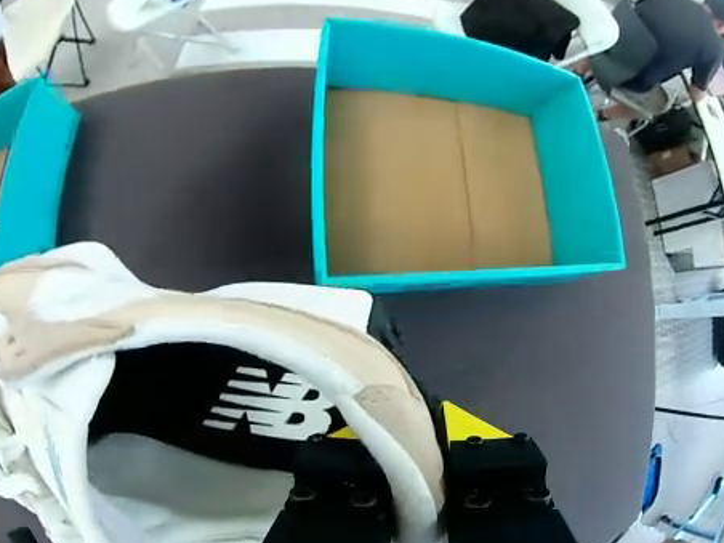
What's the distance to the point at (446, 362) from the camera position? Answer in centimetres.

42.0

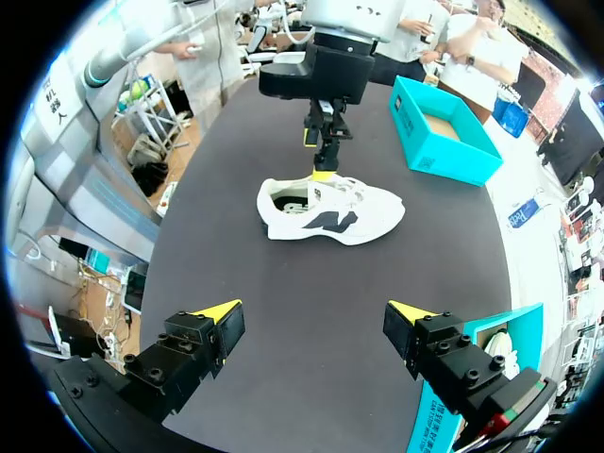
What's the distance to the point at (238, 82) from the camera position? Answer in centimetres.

86.1

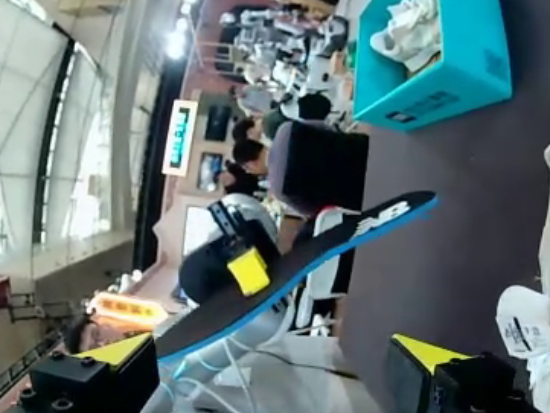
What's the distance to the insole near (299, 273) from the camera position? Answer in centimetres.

21.8

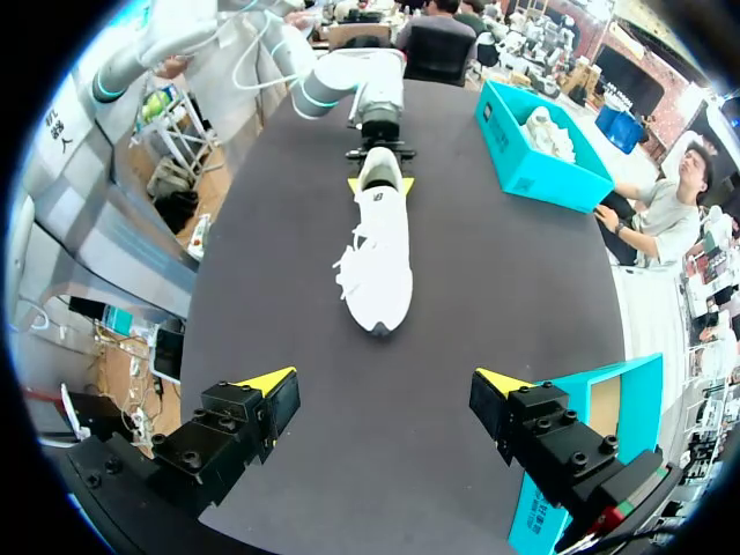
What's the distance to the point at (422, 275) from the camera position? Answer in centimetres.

40.5

